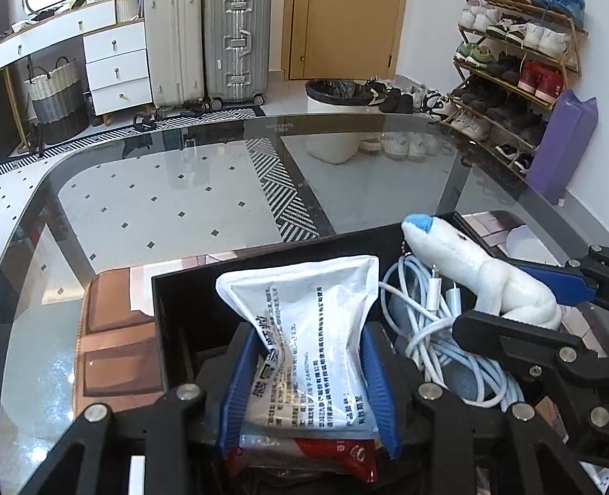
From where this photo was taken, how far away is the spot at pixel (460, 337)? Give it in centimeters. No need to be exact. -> 11
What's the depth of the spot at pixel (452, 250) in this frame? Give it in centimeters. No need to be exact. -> 13
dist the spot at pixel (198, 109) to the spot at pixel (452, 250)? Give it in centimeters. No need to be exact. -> 177
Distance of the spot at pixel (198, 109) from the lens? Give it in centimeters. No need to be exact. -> 159
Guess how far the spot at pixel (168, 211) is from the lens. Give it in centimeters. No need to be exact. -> 29
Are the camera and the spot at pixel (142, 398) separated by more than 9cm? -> yes
